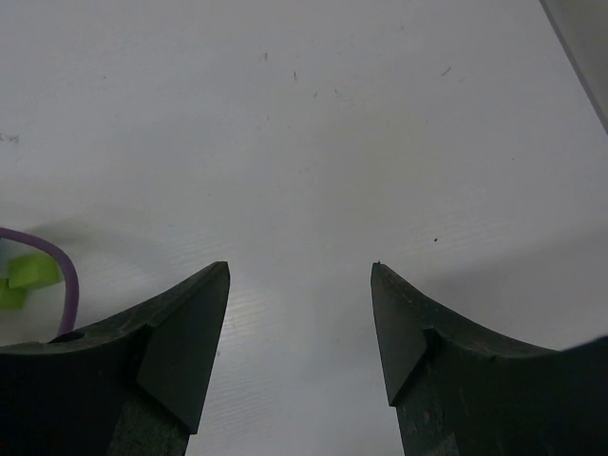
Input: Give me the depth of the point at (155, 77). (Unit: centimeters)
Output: Roughly 36.6 centimeters
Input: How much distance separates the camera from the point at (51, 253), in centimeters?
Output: Roughly 32.2 centimeters
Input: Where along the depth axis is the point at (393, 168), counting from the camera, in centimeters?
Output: Roughly 34.3 centimeters
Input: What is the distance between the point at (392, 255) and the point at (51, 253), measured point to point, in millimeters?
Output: Roughly 297 millimeters
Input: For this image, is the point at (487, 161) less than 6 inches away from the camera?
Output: No
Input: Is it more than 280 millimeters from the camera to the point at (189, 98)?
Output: Yes
